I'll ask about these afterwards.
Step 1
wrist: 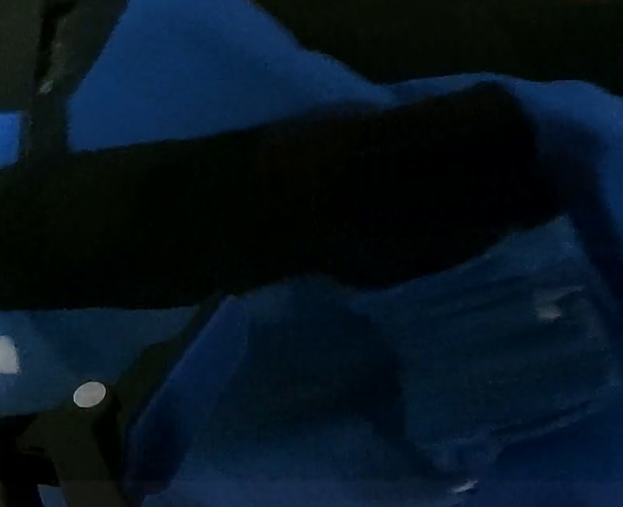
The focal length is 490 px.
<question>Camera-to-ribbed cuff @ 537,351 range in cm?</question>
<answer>12.9 centimeters</answer>
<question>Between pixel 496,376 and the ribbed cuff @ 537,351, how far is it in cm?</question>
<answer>1.4 centimeters</answer>
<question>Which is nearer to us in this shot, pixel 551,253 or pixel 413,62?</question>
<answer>pixel 551,253</answer>
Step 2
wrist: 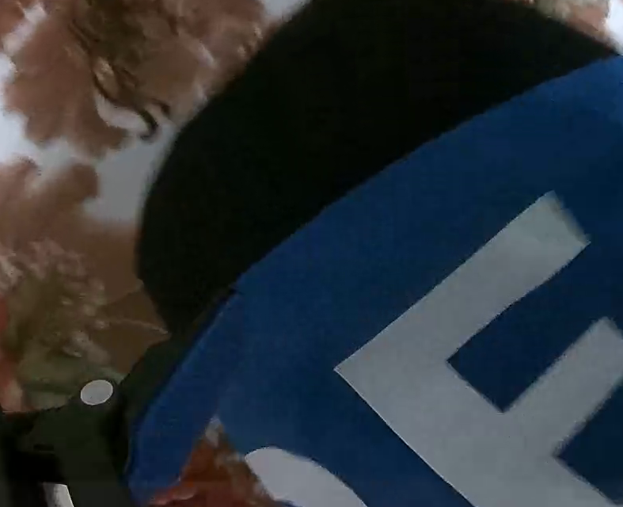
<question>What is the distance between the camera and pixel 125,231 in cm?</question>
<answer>27.8 centimeters</answer>
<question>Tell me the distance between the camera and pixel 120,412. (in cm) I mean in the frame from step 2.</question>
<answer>8.2 centimeters</answer>
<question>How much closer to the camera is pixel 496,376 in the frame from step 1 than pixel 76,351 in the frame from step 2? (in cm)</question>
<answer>12.9 centimeters</answer>
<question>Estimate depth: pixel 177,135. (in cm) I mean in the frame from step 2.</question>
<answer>27.8 centimeters</answer>
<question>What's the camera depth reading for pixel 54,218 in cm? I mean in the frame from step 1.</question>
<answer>21.2 centimeters</answer>
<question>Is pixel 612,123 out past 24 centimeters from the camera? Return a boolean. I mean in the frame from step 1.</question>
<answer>false</answer>
